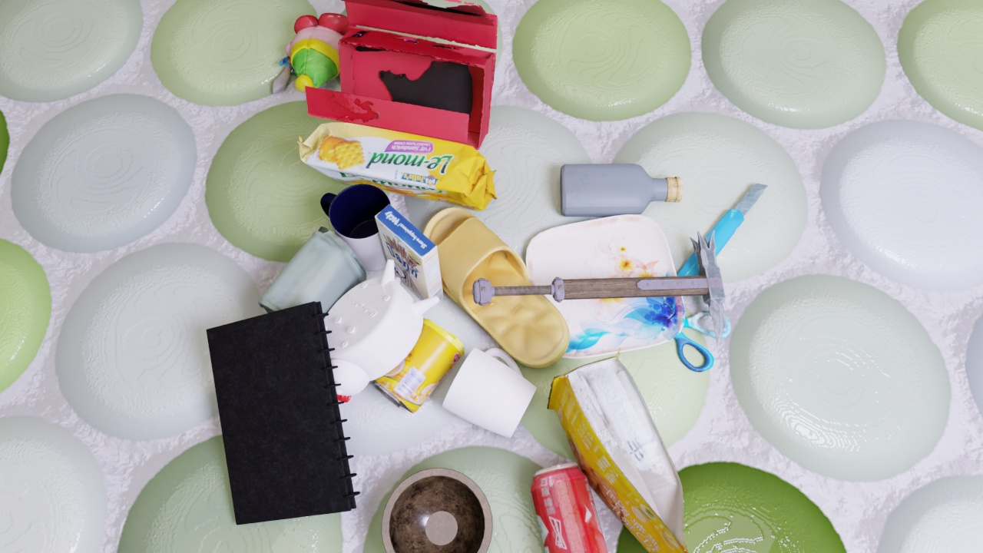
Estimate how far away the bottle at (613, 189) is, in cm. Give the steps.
Edges: (560, 189), (681, 189)
Actual span ≈ 16.4 cm
Span in pixels = 681 - 560 = 121 px
Focal length ≈ 700 px
Distance = focal length * actual span / span in pixels = 700 * 16.4 / 121 = 94.9 cm
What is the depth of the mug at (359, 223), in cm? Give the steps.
Edges: (365, 184), (366, 272)
Actual span ≈ 11.5 cm
Span in pixels = sqrt((366 - 365)^2 + (272 - 184)^2) = 88 px
Distance = focal length * actual span / span in pixels = 700 * 11.5 / 88 = 91.5 cm
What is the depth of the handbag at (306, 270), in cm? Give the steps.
Edges: (335, 233), (266, 310)
Actual span ≈ 13.0 cm
Span in pixels = sqrt((335 - 266)^2 + (310 - 233)^2) = 103 px
Distance = focal length * actual span / span in pixels = 700 * 13.0 / 103 = 88.3 cm
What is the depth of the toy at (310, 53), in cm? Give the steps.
Edges: (303, 15), (303, 92)
Actual span ≈ 11.4 cm
Span in pixels = 92 - 15 = 77 px
Distance = focal length * actual span / span in pixels = 700 * 11.4 / 77 = 103.6 cm
